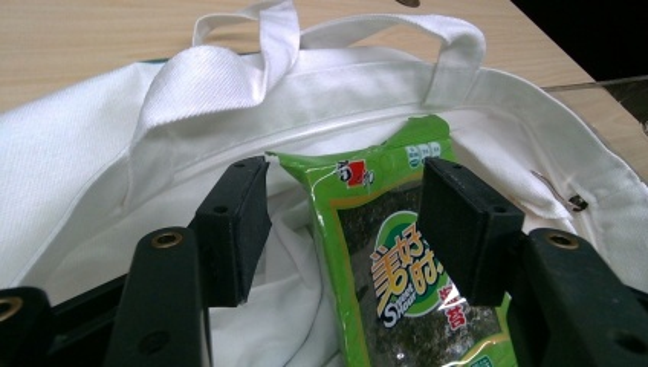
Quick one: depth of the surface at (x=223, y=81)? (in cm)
approximately 11.3 centimetres

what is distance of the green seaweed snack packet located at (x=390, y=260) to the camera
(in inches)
approximately 6.1 inches

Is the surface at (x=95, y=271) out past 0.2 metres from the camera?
nope

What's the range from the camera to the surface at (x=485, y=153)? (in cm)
approximately 20.3 centimetres

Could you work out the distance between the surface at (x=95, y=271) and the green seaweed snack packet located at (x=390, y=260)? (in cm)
approximately 11.7 centimetres

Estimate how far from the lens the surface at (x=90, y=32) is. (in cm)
approximately 24.5 centimetres

